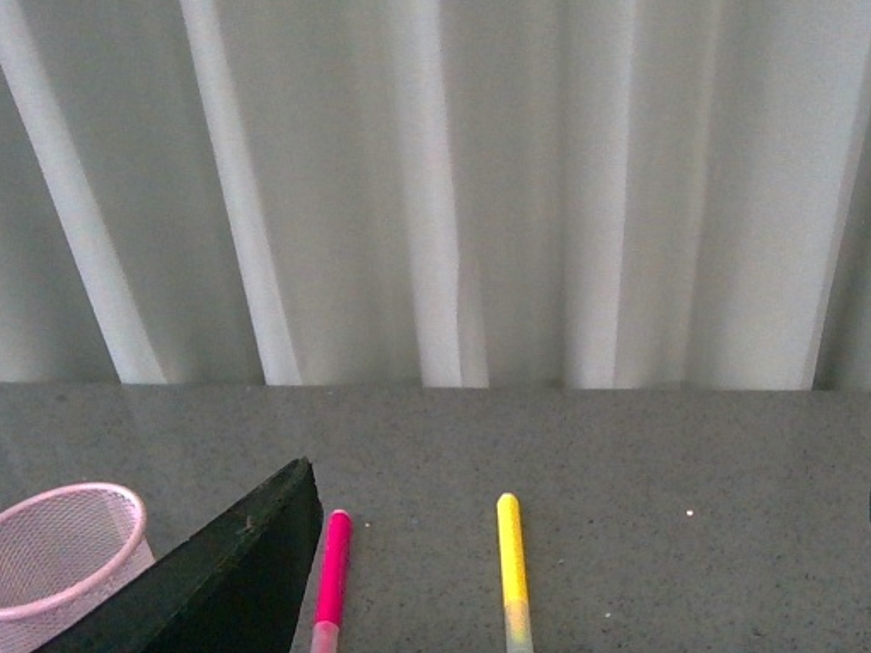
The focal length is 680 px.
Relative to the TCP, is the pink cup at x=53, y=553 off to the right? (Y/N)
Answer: N
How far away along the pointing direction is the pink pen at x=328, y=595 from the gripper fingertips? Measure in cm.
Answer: 20.9cm along the approach axis.
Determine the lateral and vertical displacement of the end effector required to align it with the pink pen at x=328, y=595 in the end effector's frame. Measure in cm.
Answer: It's 13.7cm to the left and 28.8cm down in the gripper's frame.
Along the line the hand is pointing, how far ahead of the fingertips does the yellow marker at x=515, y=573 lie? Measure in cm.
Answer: Something like 22.8cm.
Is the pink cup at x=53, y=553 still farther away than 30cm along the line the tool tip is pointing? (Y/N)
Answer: N
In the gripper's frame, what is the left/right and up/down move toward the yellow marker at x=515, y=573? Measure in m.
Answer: It's 0.019m to the left and 0.290m down.
